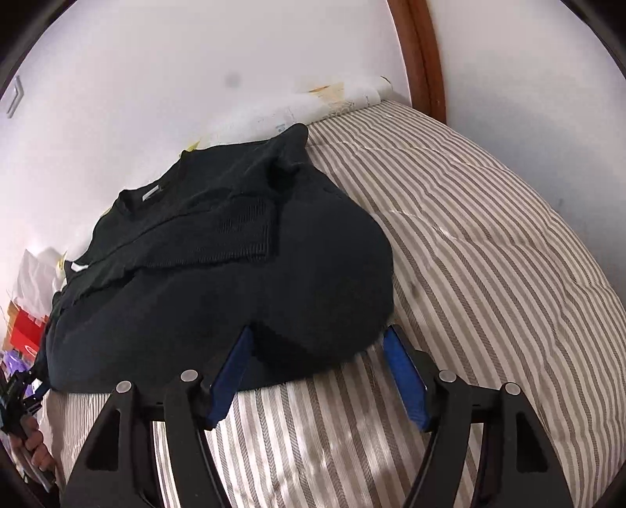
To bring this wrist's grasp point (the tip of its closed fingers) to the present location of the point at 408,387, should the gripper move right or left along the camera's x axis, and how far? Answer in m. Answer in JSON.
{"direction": "right", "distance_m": 0.035}

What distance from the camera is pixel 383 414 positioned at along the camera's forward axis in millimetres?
101

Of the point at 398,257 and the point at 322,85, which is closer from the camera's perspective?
the point at 398,257

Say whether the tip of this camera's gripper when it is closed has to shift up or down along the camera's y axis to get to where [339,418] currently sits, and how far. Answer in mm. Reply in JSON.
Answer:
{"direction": "down", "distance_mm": 41}

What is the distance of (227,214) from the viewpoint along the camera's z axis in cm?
16.4

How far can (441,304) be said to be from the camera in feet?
0.404

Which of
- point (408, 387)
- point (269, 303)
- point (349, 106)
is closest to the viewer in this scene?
point (408, 387)

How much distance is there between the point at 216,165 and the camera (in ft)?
0.926

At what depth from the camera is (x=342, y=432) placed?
3.98 inches

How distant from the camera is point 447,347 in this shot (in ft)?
0.354

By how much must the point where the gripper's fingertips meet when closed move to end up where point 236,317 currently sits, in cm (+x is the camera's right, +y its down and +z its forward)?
(-4.5, -0.9, 0.0)

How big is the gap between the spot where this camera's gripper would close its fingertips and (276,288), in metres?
0.034

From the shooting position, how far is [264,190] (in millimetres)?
177

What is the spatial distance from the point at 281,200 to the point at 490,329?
16.7cm

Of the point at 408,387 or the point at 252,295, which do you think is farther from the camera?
the point at 252,295

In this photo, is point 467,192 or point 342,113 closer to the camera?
point 467,192

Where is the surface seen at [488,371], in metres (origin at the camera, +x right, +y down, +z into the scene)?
(0.088, 0.053, 0.091)

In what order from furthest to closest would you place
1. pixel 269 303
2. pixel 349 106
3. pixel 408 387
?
pixel 349 106
pixel 269 303
pixel 408 387

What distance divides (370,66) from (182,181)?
390 millimetres

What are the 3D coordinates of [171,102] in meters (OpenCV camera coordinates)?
(-0.249, -0.288, 0.288)

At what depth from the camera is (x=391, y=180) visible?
203mm

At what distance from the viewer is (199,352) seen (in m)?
0.125

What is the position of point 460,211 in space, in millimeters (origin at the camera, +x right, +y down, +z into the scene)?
(111, -44, 157)

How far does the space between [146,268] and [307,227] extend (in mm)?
127

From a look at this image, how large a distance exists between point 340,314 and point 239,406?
86 mm

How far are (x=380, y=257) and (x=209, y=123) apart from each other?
1.316 feet

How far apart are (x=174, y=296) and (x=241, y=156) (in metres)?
0.214
